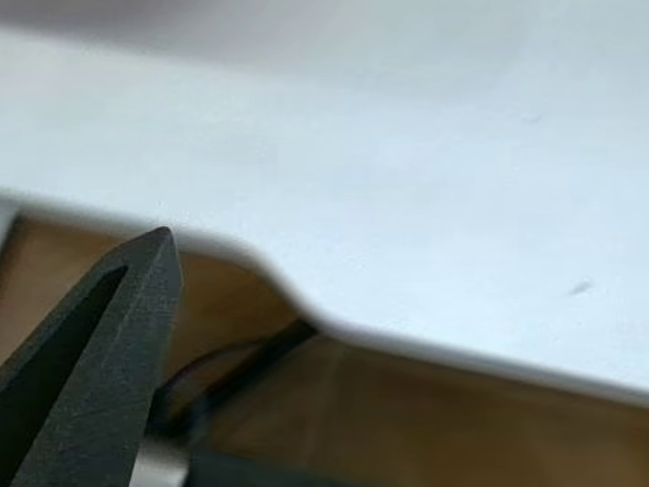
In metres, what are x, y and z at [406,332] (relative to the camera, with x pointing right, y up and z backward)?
(0.035, -0.038, -0.373)

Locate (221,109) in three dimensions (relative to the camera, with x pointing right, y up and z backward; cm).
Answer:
(-4.7, 6.2, -41.7)

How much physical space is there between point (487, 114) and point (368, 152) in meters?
0.061

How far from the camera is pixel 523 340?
0.374m

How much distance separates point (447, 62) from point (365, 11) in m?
0.048

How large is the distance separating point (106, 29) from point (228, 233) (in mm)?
128

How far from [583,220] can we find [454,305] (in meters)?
0.073

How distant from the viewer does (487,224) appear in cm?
39.7

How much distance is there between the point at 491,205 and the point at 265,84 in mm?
119

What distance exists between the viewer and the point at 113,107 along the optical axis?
1.372 ft

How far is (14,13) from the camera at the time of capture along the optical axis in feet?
1.447

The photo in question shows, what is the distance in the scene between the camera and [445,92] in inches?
16.68

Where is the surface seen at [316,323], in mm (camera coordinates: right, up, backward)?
(-3, -34, -376)

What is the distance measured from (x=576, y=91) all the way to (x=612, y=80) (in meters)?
0.020

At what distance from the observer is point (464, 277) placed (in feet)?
1.266

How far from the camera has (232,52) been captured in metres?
0.430

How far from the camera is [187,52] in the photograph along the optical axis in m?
0.430

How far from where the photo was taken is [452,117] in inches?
16.47
